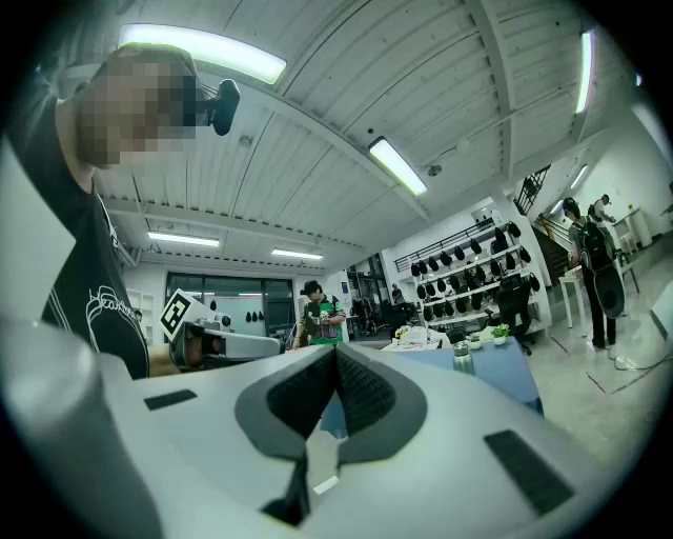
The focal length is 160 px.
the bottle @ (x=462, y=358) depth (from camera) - 42 centimetres
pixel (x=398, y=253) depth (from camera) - 698 centimetres
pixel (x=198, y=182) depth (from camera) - 152 centimetres
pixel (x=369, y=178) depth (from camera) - 211 centimetres
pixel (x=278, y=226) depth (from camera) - 286 centimetres
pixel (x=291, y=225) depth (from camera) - 291 centimetres
